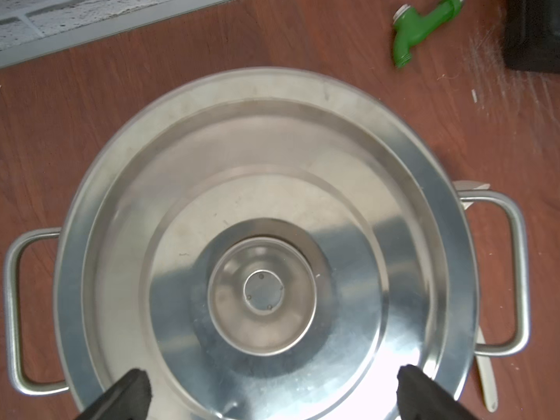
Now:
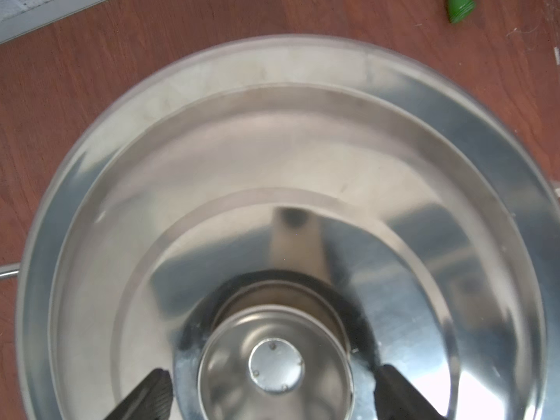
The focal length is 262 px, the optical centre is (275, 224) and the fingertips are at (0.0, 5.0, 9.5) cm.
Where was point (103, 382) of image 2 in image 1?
[131, 307]
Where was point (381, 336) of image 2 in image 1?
[336, 264]
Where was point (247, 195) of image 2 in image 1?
[246, 169]
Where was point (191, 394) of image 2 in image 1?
[202, 312]
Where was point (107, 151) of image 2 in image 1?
[141, 139]
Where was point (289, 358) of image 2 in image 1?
[273, 285]
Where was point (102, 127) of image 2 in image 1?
[137, 123]
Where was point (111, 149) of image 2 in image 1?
[144, 138]
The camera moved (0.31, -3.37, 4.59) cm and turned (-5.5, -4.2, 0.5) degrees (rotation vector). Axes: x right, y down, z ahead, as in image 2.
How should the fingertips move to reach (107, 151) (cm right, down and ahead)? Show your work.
In image 1: (141, 139)
Lens distortion: small
Without the rotation = (141, 139) rotated by (5.5, 4.2, -0.5) degrees = (159, 115)
Shift in x = 159 − 107 = 52 px
Pixels from centre = 159 − 275 = -116 px
Depth = (focal length × move right − pixels from centre × move ahead) ÷ shift = (262 × 0.31 − (-116) × 4.59) ÷ 52 = (81.22 − (-532.44)) ÷ 52 = 613.66 ÷ 52 = 11.8 cm
Right of the camera ≈ -7.6 cm
Down from the camera ≈ -3.1 cm
From the fingertips = (right, down, depth) − fingertips = (-7.6, -3.1, 11.8) − (0.0, 5.0, 9.5) = (-7.6, -8.1, 2.3) cm
Between the fingers? no
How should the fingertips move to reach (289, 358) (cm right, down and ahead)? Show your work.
In image 1: (273, 285)
Lens distortion: small
Without the rotation = (273, 285) rotated by (5.5, 4.2, -0.5) degrees = (293, 259)
Shift in y = 259 − 358 = -99 px
Pixels from centre = 259 − 224 = 35 px
Depth = (focal length × move down − pixels from centre × move ahead) ÷ shift = (262 × (-3.37) − 35 × 4.59) ÷ (-99) = (-882.94 − 160.65) ÷ (-99) = -1043.59 ÷ (-99) = 10.5 cm
Right of the camera ≈ 0.5 cm
Down from the camera ≈ 5.0 cm
From the fingertips = (right, down, depth) − fingertips = (0.5, 5.0, 10.5) − (0.0, 5.0, 9.5) = (0.5, 0.0, 1.0) cm
Between the fingers? maybe
